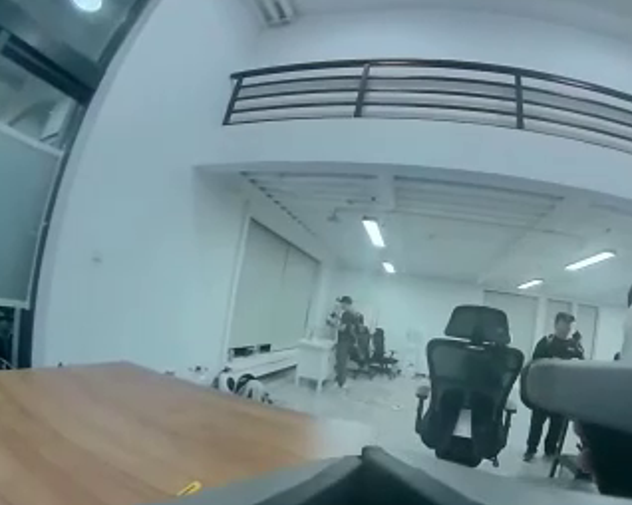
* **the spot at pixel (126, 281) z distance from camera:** 2.4 m.
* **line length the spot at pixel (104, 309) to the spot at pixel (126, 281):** 0.3 m.
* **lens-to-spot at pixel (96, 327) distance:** 2.1 m.
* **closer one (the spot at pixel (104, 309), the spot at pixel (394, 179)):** The spot at pixel (104, 309).
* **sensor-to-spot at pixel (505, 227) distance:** 3.4 m.
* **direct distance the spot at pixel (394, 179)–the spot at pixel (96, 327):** 3.0 m.
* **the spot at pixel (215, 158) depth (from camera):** 3.0 m.
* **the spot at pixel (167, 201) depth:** 2.8 m.
